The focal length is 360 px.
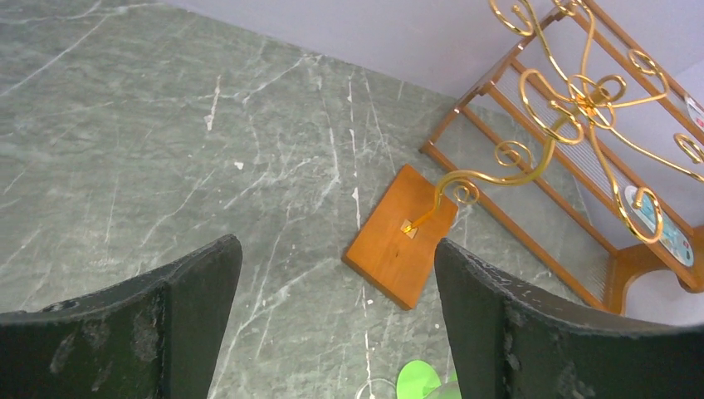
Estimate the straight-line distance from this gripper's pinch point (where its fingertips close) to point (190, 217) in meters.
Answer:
0.34

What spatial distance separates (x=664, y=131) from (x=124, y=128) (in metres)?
1.00

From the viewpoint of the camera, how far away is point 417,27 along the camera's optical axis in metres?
0.63

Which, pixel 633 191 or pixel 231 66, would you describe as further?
pixel 633 191

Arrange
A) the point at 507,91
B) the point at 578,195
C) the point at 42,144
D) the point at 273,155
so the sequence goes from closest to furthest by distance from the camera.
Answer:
the point at 42,144
the point at 273,155
the point at 507,91
the point at 578,195

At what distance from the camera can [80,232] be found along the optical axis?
0.38 meters

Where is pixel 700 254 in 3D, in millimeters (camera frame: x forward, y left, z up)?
(616, -606, -92)

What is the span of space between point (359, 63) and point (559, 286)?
0.57 metres

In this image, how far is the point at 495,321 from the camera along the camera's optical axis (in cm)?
8.8

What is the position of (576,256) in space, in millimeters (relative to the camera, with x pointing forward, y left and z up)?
(728, -462, -112)

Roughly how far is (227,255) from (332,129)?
48.1cm

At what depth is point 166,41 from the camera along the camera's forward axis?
527 mm

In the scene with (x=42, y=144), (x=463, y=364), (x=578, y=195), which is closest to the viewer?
(x=463, y=364)

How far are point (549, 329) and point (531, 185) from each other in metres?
0.78

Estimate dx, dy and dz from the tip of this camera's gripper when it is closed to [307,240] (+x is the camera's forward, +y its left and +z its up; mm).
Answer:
(338, 53, -35)

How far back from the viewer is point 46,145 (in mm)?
399

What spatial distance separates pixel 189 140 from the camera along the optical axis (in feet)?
1.56

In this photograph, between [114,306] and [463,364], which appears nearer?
[114,306]

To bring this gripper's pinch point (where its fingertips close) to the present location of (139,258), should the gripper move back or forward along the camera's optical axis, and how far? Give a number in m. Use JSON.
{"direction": "forward", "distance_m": 0.242}

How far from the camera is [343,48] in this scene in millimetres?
659

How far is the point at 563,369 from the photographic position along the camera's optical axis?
0.198 ft

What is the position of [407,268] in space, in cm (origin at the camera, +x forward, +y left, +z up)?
(51.5, -8.1, -9.5)

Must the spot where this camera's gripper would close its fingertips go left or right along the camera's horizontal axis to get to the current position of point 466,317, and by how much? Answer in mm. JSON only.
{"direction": "right", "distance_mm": 41}

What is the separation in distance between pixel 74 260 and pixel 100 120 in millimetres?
177

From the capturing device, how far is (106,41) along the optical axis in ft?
1.59

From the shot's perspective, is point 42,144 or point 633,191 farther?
point 633,191

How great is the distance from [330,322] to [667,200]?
2.365 ft
